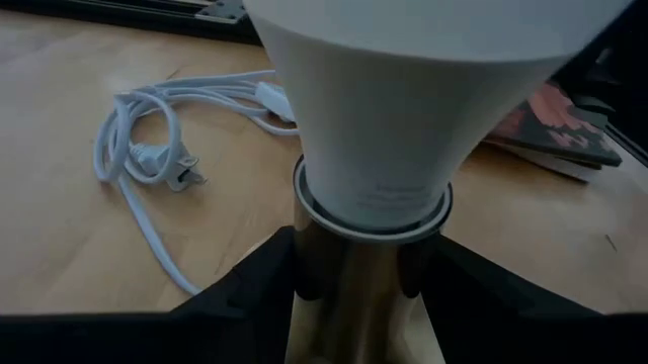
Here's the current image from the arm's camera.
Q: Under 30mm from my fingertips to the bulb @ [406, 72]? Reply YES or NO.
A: NO
